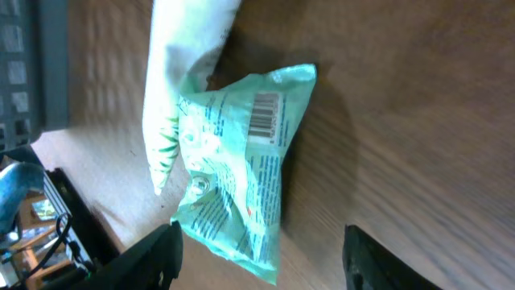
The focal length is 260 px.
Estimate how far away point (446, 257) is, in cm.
12.1
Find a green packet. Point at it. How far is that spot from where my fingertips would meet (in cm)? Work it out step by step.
Where the fingertips would meet: at (254, 240), depth ≈ 9.5 cm
Green packet: at (240, 119), depth ≈ 12.9 cm
Forward = object depth - fingertip depth = 12.9 - 9.5 = 3.4 cm
Right of the fingertips ≈ -0.7 cm
Down from the fingertips ≈ -4.7 cm
Distance = √(forward² + right² + down²) = √(3.4² + (-0.7)² + (-4.7)²) = 5.8 cm
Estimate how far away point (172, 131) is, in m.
0.168
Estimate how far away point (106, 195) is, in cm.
34.3
